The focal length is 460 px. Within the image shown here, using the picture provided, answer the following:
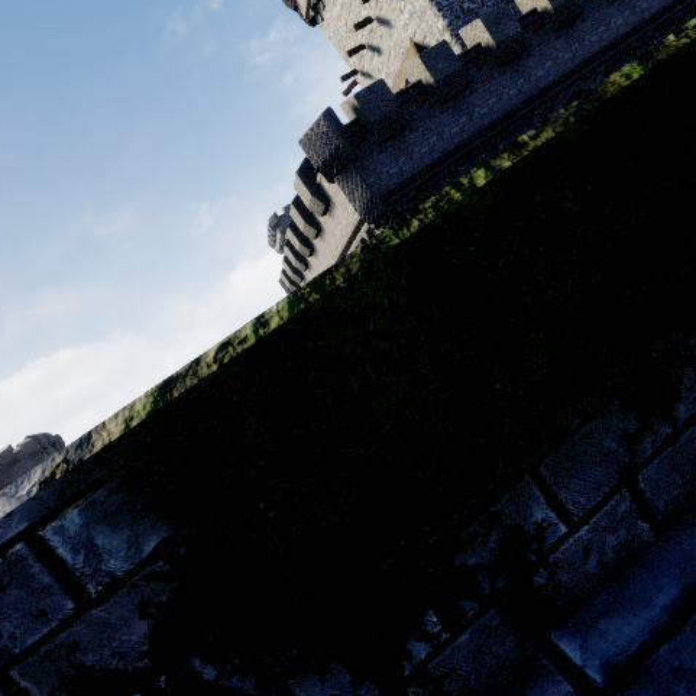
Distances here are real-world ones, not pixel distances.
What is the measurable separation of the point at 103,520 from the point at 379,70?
35255 millimetres

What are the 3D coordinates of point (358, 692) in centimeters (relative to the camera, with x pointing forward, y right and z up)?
(95, 2, -76)

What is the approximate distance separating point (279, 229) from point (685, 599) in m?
76.6

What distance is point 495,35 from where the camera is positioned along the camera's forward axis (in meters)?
18.5

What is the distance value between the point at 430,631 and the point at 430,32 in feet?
99.7

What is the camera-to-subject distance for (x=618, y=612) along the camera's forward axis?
99 centimetres

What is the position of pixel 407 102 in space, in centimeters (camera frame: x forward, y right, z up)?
(1812, 222, 906)

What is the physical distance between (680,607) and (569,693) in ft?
1.00

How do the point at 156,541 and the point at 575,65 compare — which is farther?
the point at 575,65

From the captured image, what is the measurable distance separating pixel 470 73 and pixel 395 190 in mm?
5666

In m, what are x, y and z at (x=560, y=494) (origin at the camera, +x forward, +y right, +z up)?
(1.09, 0.52, -0.36)

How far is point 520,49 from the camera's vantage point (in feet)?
62.0

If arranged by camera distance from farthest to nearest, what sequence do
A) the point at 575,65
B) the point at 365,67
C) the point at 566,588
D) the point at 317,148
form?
the point at 365,67 > the point at 575,65 > the point at 317,148 > the point at 566,588

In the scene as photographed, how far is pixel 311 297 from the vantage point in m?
1.05

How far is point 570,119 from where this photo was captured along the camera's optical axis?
1222 millimetres

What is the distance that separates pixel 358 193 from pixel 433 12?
14050mm

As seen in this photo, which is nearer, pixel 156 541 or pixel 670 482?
pixel 156 541

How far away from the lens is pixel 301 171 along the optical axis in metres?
20.0

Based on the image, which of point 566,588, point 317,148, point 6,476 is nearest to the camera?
point 566,588

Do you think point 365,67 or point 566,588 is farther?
point 365,67

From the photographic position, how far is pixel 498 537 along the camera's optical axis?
105 cm

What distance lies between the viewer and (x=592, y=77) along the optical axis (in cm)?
2036

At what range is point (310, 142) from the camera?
57.0 ft
